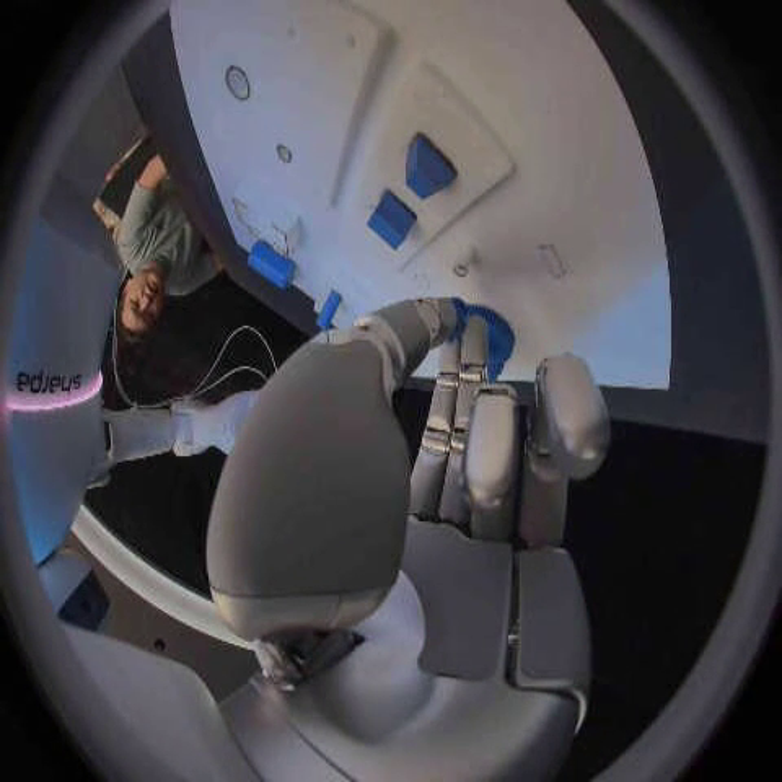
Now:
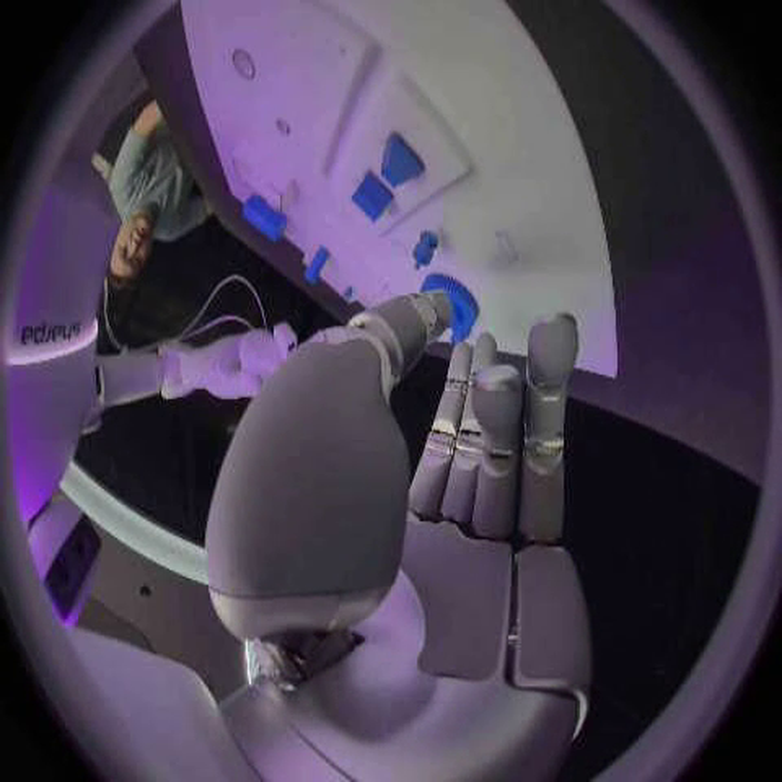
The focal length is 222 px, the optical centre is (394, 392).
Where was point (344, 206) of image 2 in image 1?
[357, 238]
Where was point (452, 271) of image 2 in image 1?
[485, 299]
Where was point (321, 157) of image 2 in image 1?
[329, 182]
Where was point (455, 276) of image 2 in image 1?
[489, 305]
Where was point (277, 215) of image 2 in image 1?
[284, 260]
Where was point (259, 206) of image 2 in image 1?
[265, 252]
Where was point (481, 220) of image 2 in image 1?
[522, 234]
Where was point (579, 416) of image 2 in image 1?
[622, 438]
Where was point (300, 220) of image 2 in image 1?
[308, 263]
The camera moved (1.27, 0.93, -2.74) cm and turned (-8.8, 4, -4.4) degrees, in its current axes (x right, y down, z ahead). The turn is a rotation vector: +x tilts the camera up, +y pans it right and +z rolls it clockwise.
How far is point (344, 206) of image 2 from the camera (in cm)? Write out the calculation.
Same point in image 1: (357, 238)
Lens distortion: too large to triangulate
Depth ~ 17.1 cm
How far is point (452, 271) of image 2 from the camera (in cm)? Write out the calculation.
Same point in image 1: (485, 299)
Lens distortion: too large to triangulate
Depth ~ 17.5 cm
